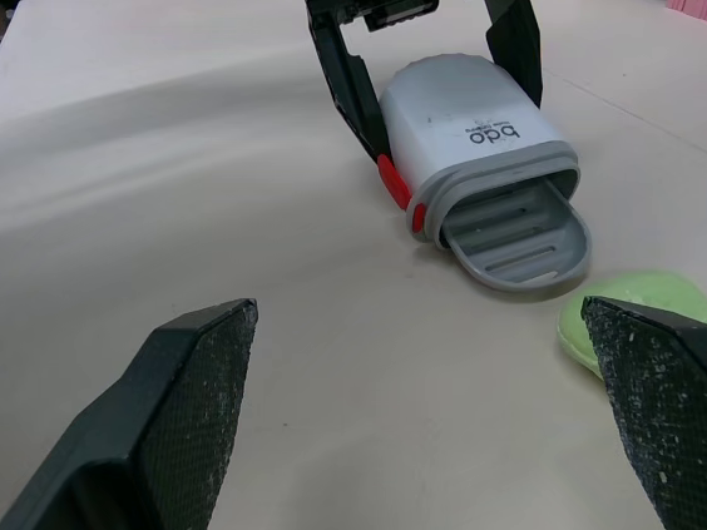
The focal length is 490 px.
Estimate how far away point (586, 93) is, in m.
0.305
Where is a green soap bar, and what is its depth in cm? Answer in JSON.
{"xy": [666, 291], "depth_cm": 15.1}
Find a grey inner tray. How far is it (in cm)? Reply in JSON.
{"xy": [520, 239], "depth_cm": 19.9}
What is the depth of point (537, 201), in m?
0.204
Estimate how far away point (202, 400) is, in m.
0.072
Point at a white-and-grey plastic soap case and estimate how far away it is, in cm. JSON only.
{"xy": [488, 172], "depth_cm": 18.1}
